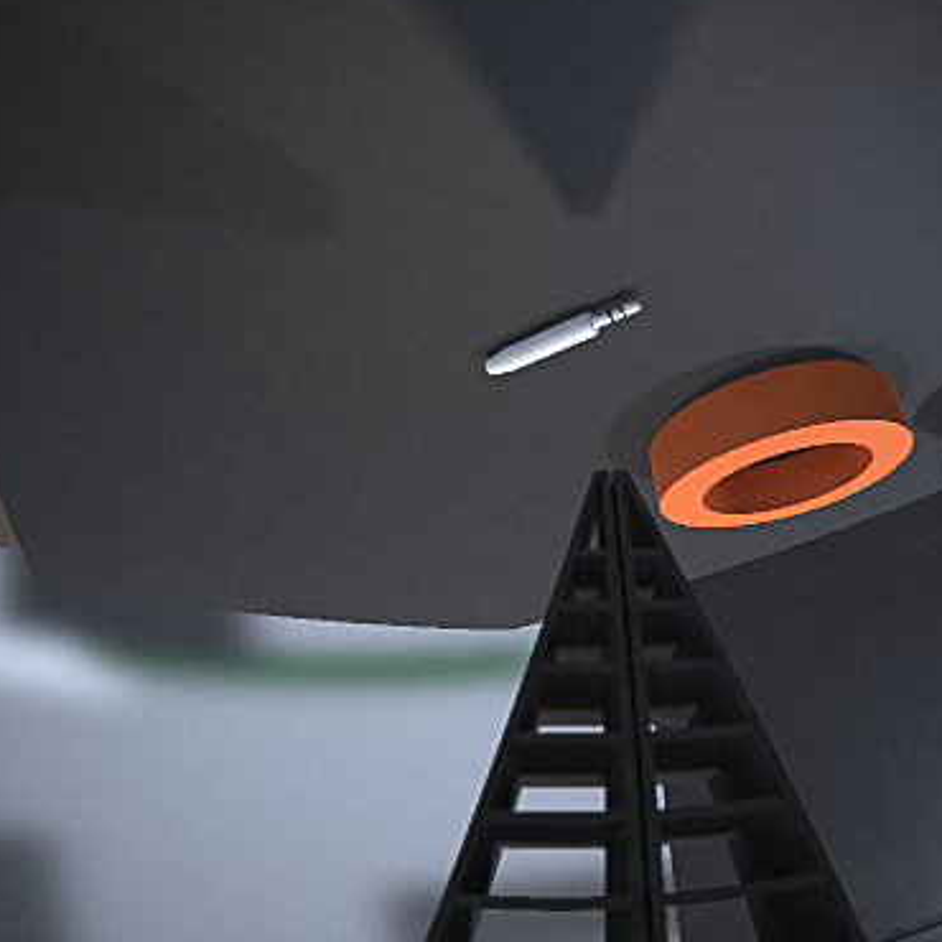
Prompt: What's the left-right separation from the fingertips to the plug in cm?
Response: Left 1.0 cm

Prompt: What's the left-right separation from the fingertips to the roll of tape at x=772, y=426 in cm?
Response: Right 6.2 cm

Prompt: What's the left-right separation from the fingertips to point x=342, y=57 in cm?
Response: Left 4.8 cm

